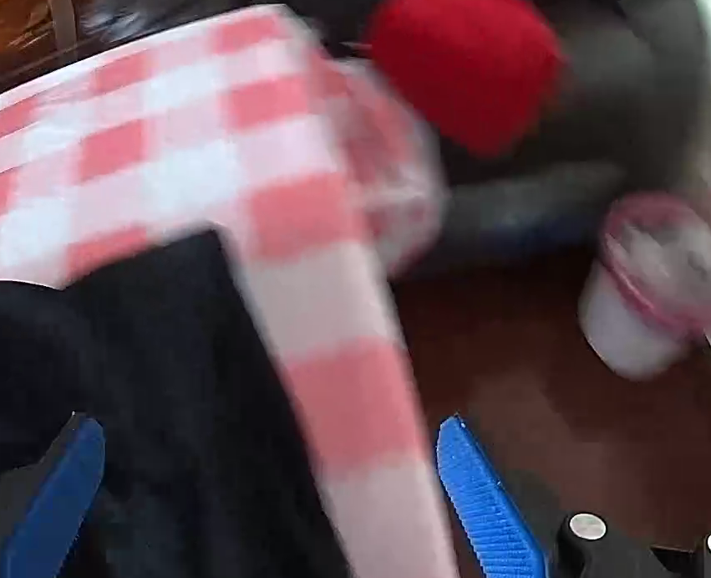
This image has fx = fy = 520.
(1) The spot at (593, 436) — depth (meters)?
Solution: 0.767 meters or so.
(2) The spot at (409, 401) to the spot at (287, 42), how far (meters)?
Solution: approx 0.302 meters
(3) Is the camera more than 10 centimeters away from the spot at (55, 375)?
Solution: yes
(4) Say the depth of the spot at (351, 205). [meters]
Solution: That's 0.274 meters.
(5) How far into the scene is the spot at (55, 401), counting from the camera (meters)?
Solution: 0.201 meters from the camera.
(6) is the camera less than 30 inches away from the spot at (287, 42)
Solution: yes
